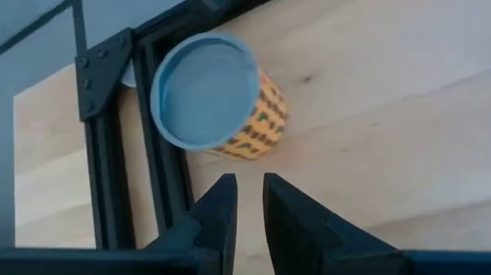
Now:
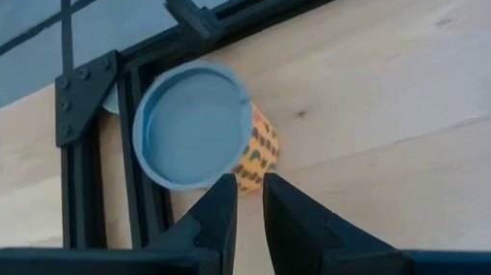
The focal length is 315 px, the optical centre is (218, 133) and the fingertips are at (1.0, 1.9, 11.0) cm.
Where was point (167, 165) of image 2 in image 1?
[183, 128]
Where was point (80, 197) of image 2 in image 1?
[105, 165]
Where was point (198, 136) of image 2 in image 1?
[210, 100]
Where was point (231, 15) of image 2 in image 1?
out of view
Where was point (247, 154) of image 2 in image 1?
[255, 115]
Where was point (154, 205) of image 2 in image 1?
[172, 167]
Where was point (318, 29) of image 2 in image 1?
out of view
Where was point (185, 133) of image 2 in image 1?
[198, 98]
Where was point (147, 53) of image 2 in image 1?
[159, 29]
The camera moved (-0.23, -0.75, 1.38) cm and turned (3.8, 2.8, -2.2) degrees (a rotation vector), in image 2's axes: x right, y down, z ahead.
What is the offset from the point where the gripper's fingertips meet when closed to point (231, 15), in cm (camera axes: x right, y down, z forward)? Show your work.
Same point in image 1: out of view, so can't triangulate
Depth ≈ 21.5 cm
Right of the camera = (x − centre x) × depth ÷ focal length = (231 − 218) × 21.5 ÷ 315 = 0.9 cm
Down from the camera = (y − centre y) × depth ÷ focal length = (15 − 133) × 21.5 ÷ 315 = -8.1 cm
From the fingertips = (right, down, depth) − fingertips = (0.9, -8.1, 21.5) − (1.0, 1.9, 11.0) = (-0.1, -10.0, 10.5) cm
Between the fingers? no
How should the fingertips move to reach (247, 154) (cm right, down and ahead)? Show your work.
Same point in image 1: (255, 115)
Lens distortion: small
Corrected for the turn = (255, 115) rotated by (-3.8, -2.8, 2.2) degrees = (240, 137)
Parallax in y = 137 − 154 = -17 px
Pixels from centre = 137 − 133 = 4 px
Depth = (focal length × move down − pixels from centre × move ahead) ÷ parallax = (315 × (-0.75) − 4 × 1.38) ÷ (-17) = (-236.25 − 5.52) ÷ (-17) = -241.77 ÷ (-17) = 14.2 cm
Right of the camera = (x − centre x) × depth ÷ focal length = (247 − 218) × 14.2 ÷ 315 = 1.3 cm
Down from the camera = (y − centre y) × depth ÷ focal length = (154 − 133) × 14.2 ÷ 315 = 0.9 cm
From the fingertips = (right, down, depth) − fingertips = (1.3, 0.9, 14.2) − (1.0, 1.9, 11.0) = (0.3, -1.0, 3.2) cm
Between the fingers? no
